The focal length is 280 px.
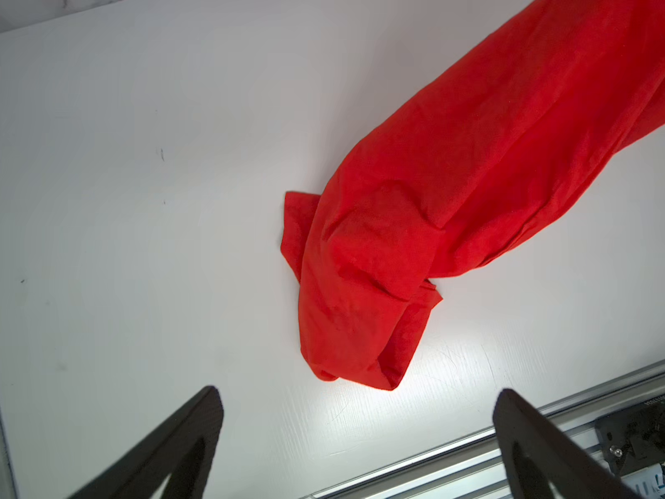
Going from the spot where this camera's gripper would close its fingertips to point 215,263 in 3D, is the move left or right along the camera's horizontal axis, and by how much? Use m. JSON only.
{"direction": "left", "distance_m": 0.166}

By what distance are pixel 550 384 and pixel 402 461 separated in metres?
0.235

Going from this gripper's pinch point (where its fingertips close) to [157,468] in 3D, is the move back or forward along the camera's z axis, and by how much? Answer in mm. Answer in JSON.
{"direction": "back", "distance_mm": 25}

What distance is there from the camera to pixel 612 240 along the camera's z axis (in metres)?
0.387

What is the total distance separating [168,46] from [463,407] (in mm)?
639

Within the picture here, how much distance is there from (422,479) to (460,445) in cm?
6.8

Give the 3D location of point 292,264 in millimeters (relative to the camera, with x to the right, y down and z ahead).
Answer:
(-53, 19, 389)

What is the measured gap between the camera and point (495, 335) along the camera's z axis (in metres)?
0.384

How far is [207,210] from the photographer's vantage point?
0.401 metres

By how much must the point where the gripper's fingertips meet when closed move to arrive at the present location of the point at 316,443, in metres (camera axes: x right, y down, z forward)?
(-0.027, 0.197, 0.288)

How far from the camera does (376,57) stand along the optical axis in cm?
40.6

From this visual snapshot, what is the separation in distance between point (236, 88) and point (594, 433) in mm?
692

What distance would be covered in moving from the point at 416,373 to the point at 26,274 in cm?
54.6

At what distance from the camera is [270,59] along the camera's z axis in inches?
16.16

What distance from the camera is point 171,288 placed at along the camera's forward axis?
0.397 m

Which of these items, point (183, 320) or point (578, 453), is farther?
point (183, 320)

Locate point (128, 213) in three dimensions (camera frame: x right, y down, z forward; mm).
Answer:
(-280, -47, 404)

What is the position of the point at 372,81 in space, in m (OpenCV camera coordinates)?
(0.060, -0.231, 0.404)

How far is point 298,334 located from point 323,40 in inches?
15.75

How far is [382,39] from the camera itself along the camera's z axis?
0.407 m

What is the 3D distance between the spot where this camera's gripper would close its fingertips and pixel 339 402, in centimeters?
32.5

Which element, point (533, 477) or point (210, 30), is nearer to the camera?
point (533, 477)

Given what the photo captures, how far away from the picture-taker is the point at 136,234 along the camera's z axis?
0.402m

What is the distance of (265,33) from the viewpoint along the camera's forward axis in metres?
0.413

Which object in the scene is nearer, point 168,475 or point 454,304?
point 168,475
